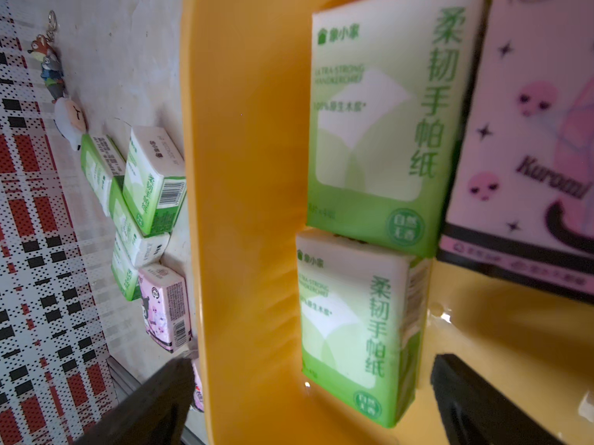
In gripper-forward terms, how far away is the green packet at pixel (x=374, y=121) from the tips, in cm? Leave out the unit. 2.7
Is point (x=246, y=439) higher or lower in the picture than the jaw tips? lower
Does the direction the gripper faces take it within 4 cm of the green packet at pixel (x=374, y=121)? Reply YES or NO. NO
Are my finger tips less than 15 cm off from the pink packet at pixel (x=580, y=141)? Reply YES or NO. YES
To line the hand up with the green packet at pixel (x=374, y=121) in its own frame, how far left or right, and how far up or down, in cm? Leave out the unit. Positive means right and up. (2.1, 8.0)
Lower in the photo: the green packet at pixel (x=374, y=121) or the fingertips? the fingertips
